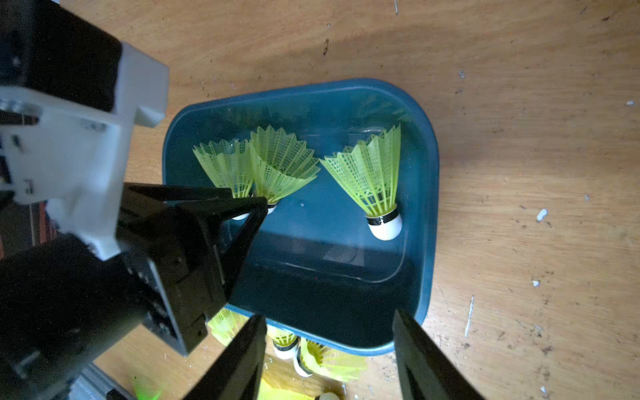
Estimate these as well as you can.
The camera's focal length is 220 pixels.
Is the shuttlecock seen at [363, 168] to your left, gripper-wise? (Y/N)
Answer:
N
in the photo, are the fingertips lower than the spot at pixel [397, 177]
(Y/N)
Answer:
Y
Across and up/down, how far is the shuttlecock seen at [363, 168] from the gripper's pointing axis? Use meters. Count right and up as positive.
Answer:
0.027, 0.037
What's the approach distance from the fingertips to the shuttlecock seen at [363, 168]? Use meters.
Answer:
0.082
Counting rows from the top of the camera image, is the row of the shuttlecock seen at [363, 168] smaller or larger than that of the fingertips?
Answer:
smaller
